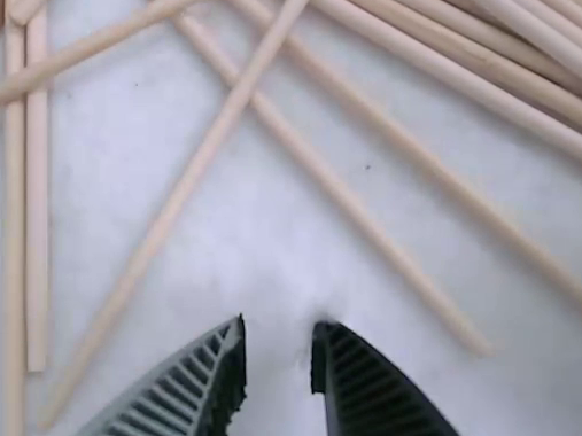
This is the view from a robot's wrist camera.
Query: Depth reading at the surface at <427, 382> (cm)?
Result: 14.1 cm
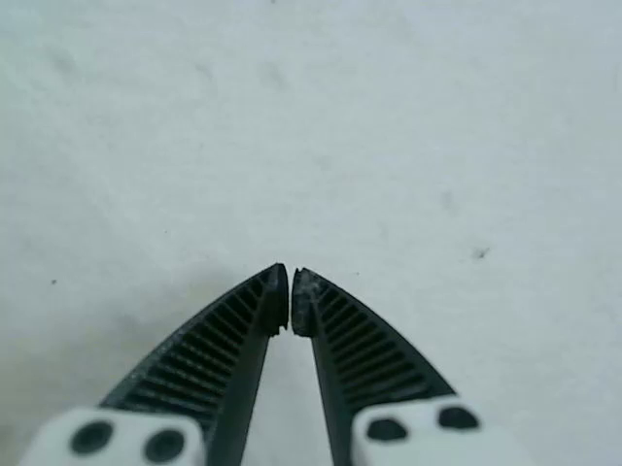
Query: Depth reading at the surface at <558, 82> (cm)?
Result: 20.1 cm
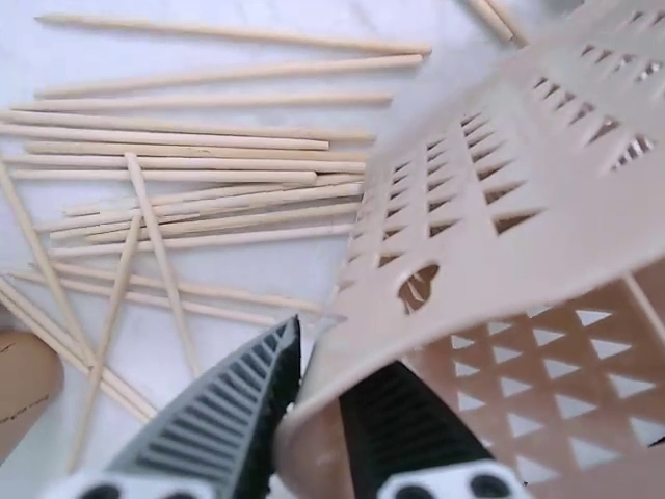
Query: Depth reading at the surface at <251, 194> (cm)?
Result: 23.3 cm
